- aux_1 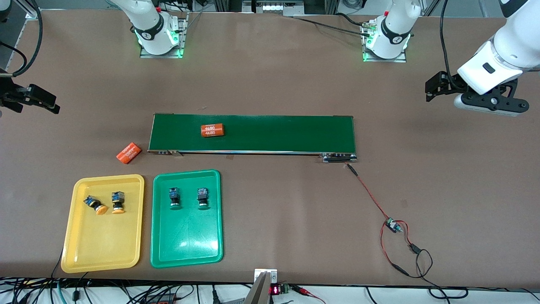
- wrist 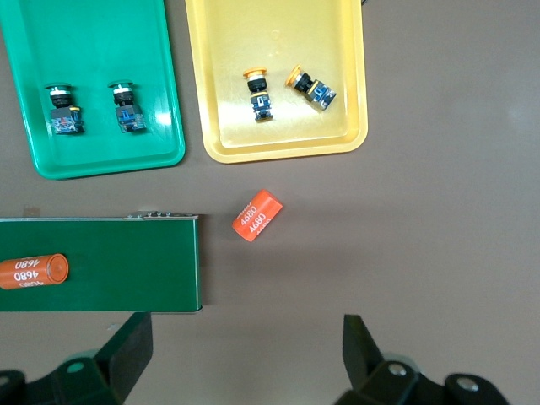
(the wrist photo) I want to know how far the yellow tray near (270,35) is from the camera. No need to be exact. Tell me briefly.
Close to 522 millimeters.
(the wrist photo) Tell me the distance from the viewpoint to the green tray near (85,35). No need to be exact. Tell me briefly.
522 millimeters or so.
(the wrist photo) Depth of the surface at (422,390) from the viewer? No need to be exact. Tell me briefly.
Maybe 99 millimeters.
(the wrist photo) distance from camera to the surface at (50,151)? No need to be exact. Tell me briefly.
548 millimeters or so.
